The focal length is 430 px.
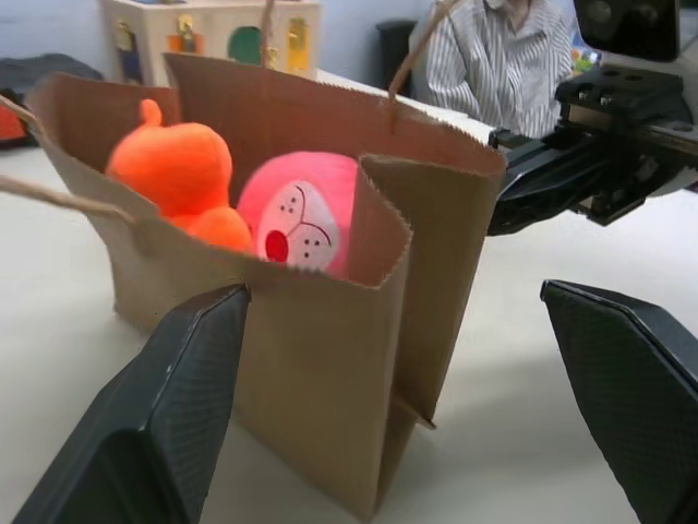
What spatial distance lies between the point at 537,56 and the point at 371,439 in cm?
106.8

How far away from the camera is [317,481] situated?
199 mm

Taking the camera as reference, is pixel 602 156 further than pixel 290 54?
No

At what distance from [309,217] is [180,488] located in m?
0.134

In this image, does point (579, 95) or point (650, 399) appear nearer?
point (650, 399)

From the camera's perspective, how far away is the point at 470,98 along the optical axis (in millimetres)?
945

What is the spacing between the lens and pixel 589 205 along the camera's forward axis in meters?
0.185

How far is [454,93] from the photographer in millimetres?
935

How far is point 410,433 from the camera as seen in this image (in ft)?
0.742

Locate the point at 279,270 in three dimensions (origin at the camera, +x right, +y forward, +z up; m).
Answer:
(-0.016, 0.101, -0.001)

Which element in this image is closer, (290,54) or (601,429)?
(601,429)

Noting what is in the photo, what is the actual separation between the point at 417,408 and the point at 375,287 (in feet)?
0.495

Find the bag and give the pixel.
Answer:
(328,361)

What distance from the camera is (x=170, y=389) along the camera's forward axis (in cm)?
6.0

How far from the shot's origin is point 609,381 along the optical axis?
0.077m

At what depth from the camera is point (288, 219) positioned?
0.191m

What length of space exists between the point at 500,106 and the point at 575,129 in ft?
2.893

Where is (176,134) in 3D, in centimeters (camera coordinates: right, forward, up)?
(-7.1, 18.0, 5.4)
